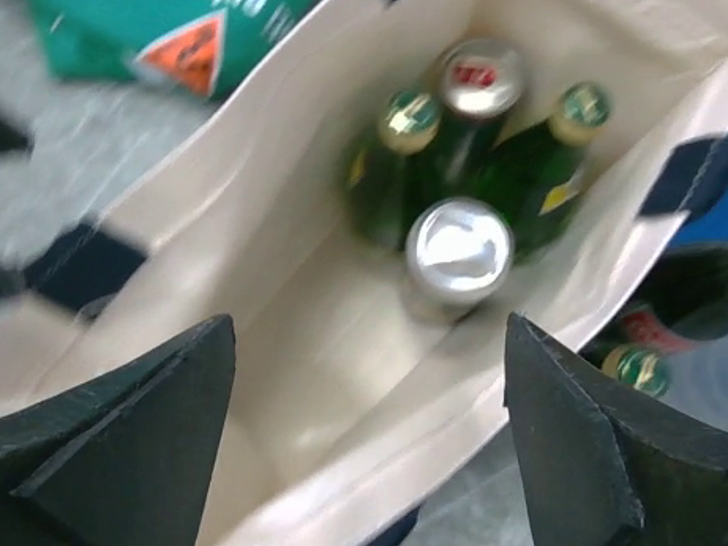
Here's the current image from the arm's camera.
**If we only count the gripper's forward direction, how far is the bag at (364, 403) from the fingertips? A rough figure will do. Don't use digits.**
Five inches

**Give me the depth of the green cap at (637, 366). A rough figure will do. Don't use digits.**
Eleven inches

**Align with the bag at (364, 403): left or right?**
Left

**How far left or right of the fingertips is the green cap at (637, 366)? A rough figure will do. Don't use digits.**
Right five inches

**Tell me how much farther the gripper must advance to line up with the silver-topped can at (458, 250). A rough figure will do. Don't use digits.**
Five inches

